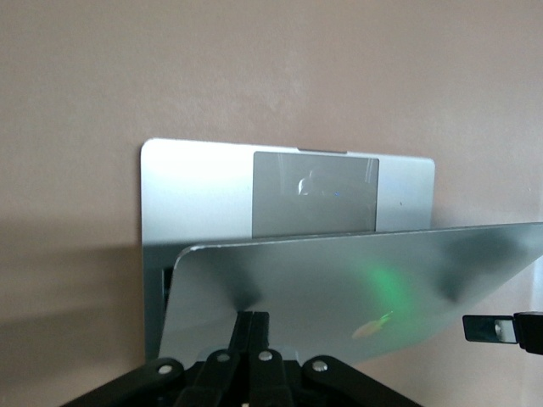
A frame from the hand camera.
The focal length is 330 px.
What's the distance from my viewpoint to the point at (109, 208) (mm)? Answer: It's about 223 millimeters away.
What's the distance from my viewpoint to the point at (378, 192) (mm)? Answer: It's about 327 millimeters away.
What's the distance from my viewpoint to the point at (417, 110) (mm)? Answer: It's about 347 millimeters away.
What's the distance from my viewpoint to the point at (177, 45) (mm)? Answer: It's about 233 millimeters away.
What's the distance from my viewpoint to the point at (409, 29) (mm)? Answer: It's about 331 millimeters away.
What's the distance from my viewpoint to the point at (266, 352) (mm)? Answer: It's about 120 millimeters away.
